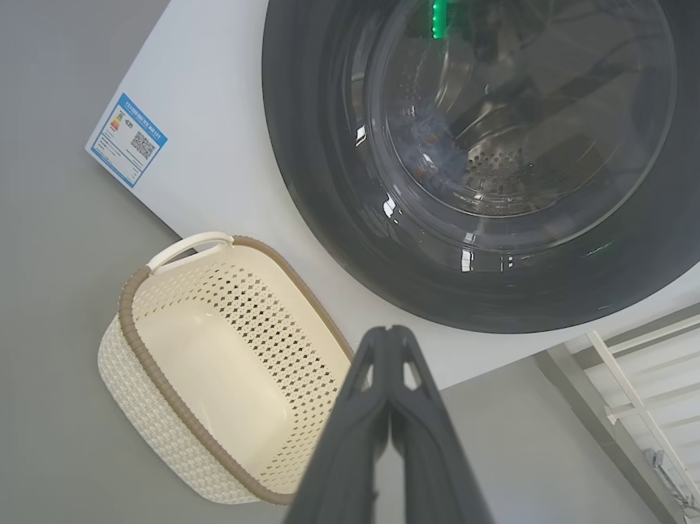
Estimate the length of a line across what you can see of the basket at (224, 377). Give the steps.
True span ≈ 24.0 cm
Opposite edges: (147, 441), (316, 301)
Span in the image = √((316 - 147)² + (441 - 301)²) = 219 px
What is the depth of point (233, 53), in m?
0.408
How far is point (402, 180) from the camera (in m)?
0.473
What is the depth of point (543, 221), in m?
0.461
